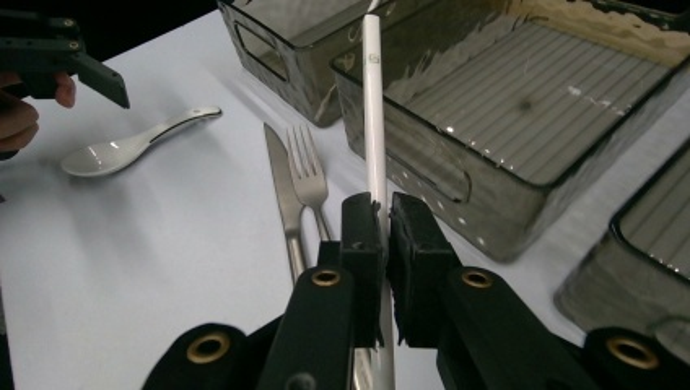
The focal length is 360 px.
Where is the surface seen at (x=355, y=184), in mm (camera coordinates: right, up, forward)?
(8, 8, 260)

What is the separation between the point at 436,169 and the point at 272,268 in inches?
4.74

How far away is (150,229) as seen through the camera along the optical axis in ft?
0.88

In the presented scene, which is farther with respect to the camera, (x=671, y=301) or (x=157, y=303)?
(x=157, y=303)

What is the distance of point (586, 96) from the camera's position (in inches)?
11.00

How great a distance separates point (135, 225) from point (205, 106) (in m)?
0.13

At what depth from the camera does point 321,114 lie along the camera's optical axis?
29.3 centimetres

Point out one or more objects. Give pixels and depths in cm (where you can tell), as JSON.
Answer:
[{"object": "white spoon", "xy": [135, 147], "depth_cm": 31.2}, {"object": "chopstick", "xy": [371, 114]}]

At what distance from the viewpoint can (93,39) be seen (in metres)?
0.45

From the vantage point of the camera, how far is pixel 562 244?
21.0cm

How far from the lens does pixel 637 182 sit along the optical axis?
227mm

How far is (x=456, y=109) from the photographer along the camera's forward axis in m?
0.29

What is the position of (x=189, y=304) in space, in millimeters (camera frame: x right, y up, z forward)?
(-99, -70, 224)

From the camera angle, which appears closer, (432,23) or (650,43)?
(432,23)

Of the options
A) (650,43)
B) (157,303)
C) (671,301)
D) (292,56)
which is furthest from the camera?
(650,43)

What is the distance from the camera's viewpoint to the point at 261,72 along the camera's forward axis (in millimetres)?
335

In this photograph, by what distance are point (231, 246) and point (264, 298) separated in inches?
1.92

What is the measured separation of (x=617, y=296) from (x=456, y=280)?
12.4 cm
